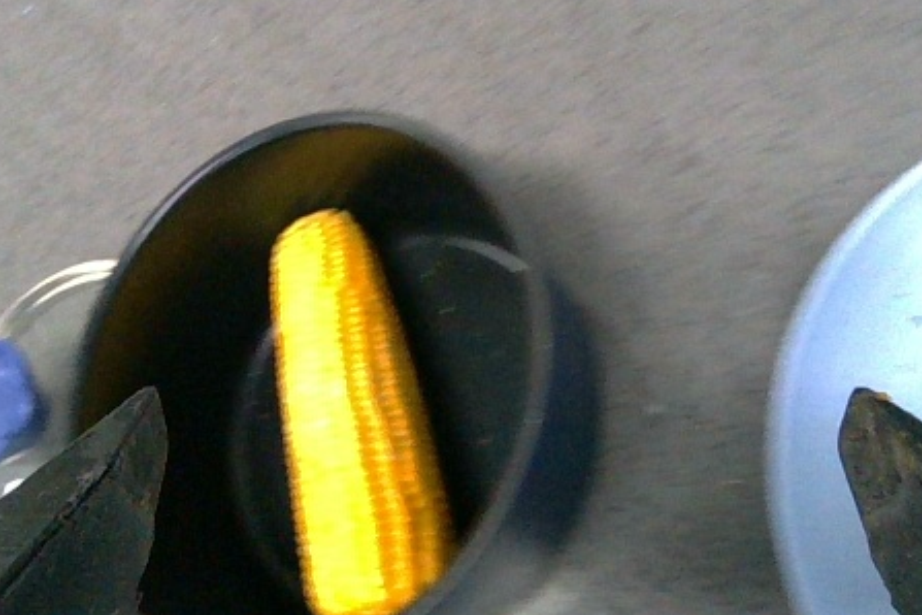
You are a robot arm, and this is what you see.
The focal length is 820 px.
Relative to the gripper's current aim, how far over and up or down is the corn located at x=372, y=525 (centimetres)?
2.2 left, then 13.0 down
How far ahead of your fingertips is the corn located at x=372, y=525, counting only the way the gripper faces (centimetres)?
9.2
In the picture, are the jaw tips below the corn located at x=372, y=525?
no
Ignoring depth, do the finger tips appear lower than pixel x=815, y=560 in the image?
no
